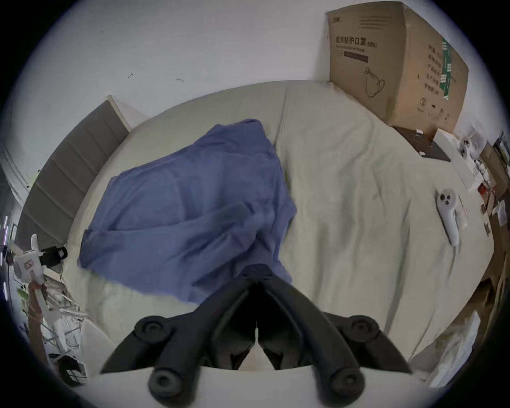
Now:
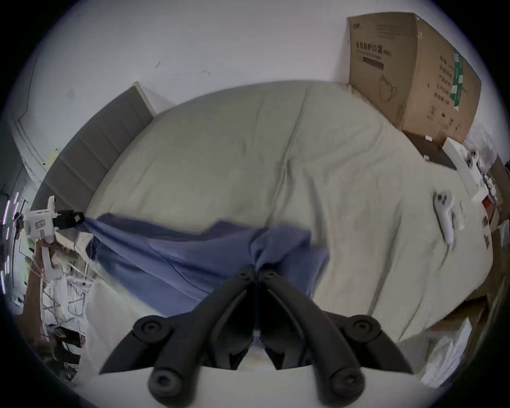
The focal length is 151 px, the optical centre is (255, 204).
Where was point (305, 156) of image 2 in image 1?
[294, 164]
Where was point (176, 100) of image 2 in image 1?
[151, 113]
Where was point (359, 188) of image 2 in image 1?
[361, 196]
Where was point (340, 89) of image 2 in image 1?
[321, 87]
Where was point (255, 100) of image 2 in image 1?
[232, 105]
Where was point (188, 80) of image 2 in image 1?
[162, 90]
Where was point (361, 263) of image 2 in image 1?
[374, 287]
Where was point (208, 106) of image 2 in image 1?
[182, 116]
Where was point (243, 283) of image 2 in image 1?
on the gripper
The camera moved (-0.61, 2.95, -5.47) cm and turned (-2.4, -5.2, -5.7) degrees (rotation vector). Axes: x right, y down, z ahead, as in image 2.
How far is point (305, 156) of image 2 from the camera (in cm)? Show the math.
Match in image 1: (294, 164)
Lens distortion: small
With the camera's turn undone = (294, 164) rotated by (2.4, 5.2, 5.7) degrees = (314, 161)
Shift in x = 314 - 305 = 9 px, too small to triangulate
Depth by eye ~ 32.0 cm
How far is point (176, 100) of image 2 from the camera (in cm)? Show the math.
Match in image 1: (151, 113)
Lens distortion: too large to triangulate
Depth by eye ~ 88.7 cm
